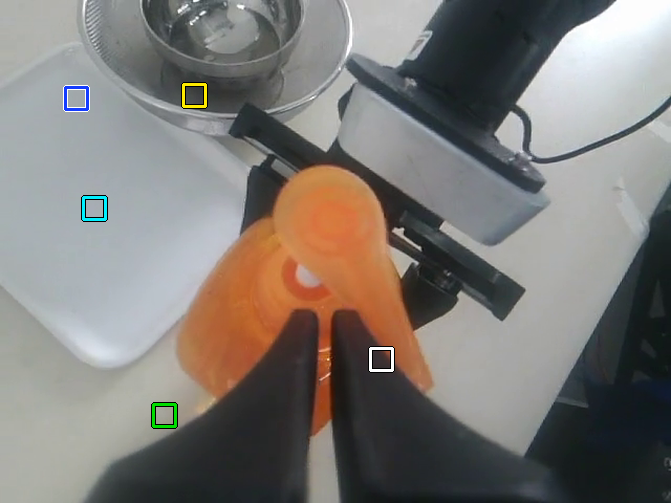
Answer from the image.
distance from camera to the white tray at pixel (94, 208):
44 centimeters
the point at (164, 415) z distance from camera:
38 centimeters
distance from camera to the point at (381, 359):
10 centimeters
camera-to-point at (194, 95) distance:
44 centimeters
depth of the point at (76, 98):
49 centimeters
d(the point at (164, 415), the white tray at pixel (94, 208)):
18 centimeters
